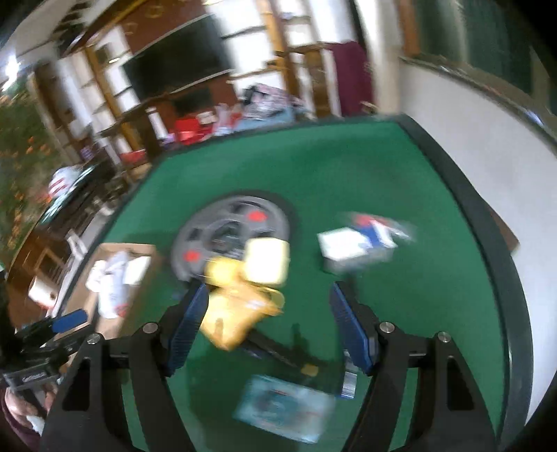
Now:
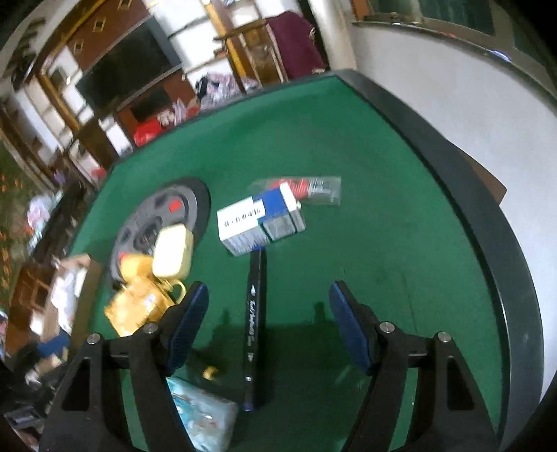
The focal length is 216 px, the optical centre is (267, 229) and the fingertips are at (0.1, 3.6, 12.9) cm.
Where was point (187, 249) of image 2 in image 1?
[287, 262]
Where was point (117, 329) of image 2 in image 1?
[209, 328]
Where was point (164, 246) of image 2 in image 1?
[259, 254]
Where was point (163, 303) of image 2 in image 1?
[267, 309]
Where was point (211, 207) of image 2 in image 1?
[300, 227]
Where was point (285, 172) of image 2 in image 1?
[365, 210]
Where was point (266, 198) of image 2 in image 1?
[367, 232]
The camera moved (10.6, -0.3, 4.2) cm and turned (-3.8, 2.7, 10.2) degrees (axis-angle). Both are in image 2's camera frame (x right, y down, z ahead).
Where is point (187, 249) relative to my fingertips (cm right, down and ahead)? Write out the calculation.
Same point in image 1: (287, 262)
Lens distortion: small
Corrected for the turn = (287, 262) rotated by (3.8, -2.7, -10.2) degrees = (281, 244)
Parallax in x = 281 - 187 = 94 px
Pixels from centre = 281 - 267 = 14 px
Depth = (focal length * move right - pixels from centre * move ahead) / parallax = (216 * 10.6 - 14 * 4.2) / 94 = (2289.6 - 58.8) / 94 = 2230.8 / 94 = 23.7 cm
Right of the camera ~ -9.3 cm
Down from the camera ~ 2.3 cm
Offset = (right, down, depth) - fingertips = (-9.3, 2.3, 23.7) - (0.1, 3.6, 12.9) = (-9.4, -1.3, 10.8) cm
Would the fingertips close on that exact spot? no
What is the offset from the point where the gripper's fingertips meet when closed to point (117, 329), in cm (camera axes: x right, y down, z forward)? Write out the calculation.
Same point in image 1: (209, 328)
Lens distortion: too large to triangulate
Depth by eye ~ 16.5 cm
Right of the camera ~ -15.5 cm
Down from the camera ~ 10.4 cm
Offset = (right, down, depth) - fingertips = (-15.5, 10.4, 16.5) - (0.1, 3.6, 12.9) = (-15.6, 6.8, 3.6) cm
Would the fingertips close on that exact spot? no
